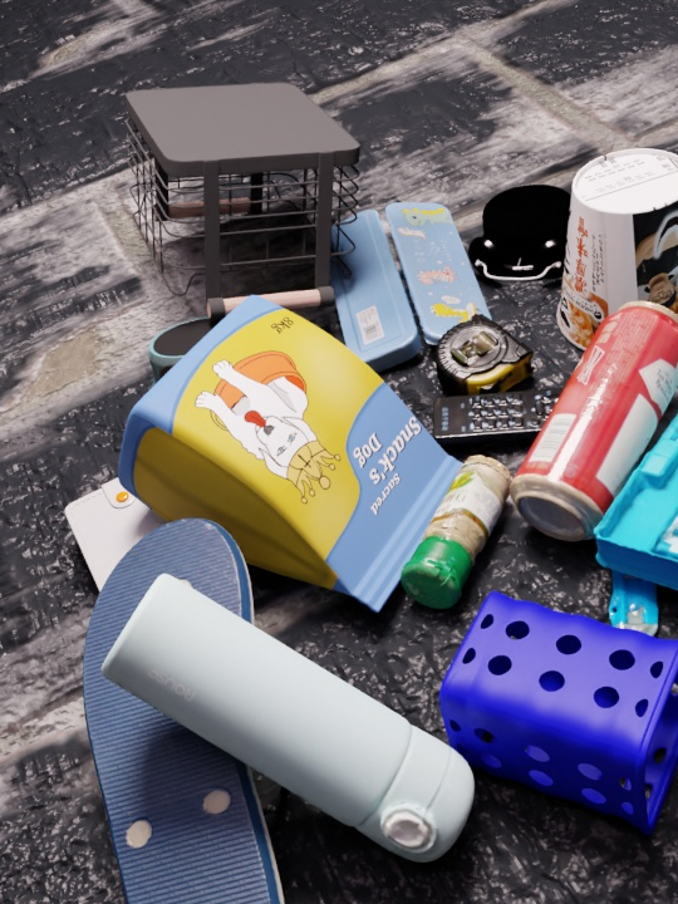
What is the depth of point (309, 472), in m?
0.750
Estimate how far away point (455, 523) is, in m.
0.749
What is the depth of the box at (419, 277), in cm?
99.7
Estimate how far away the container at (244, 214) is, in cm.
101.6
